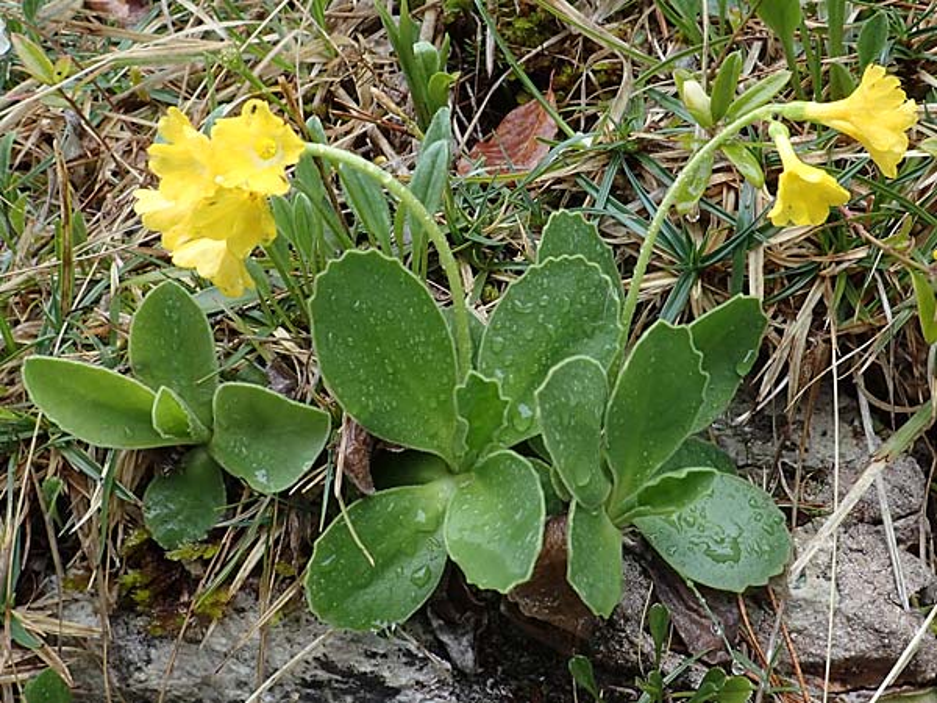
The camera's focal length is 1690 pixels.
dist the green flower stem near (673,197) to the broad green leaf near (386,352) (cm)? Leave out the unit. 7.0
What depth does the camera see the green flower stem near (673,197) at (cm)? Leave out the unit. 36.4
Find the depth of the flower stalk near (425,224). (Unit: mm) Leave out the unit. 360
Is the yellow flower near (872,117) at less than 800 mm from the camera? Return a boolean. True
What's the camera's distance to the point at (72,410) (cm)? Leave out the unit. 37.8
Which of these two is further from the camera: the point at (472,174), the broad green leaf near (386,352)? point at (472,174)
